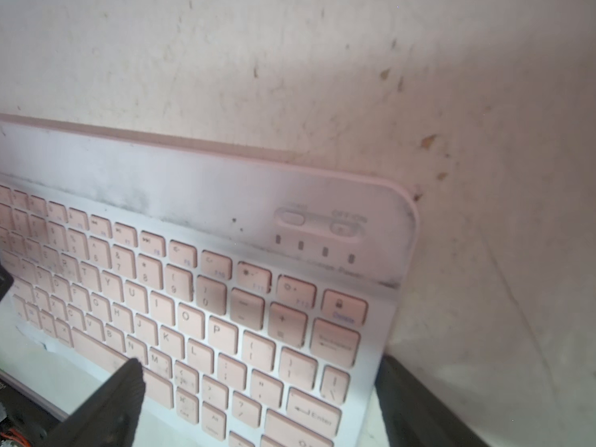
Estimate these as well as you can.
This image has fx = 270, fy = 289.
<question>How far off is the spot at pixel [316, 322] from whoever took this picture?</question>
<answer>10.4cm</answer>
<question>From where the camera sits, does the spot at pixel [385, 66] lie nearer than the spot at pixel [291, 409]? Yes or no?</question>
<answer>yes</answer>
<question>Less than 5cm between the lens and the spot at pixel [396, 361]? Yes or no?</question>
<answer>no</answer>
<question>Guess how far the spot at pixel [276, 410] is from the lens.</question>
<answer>12.2cm</answer>
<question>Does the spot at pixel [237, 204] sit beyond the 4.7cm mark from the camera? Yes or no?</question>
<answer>yes</answer>
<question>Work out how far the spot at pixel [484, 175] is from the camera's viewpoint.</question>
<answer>7.9cm</answer>
